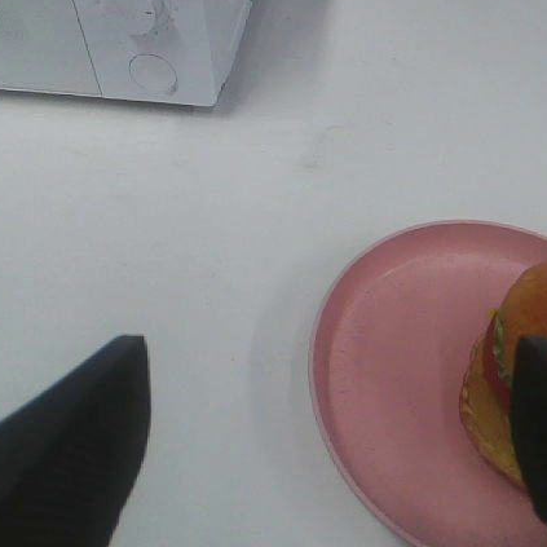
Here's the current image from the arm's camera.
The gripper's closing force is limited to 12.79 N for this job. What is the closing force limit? The closing force limit is 12.79 N.
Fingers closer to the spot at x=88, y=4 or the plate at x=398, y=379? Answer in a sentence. Checking the plate at x=398, y=379 against the spot at x=88, y=4, the one nearer my gripper is the plate.
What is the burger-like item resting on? On the pink plate
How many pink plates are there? There is one pink plate.
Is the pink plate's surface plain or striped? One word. Plain
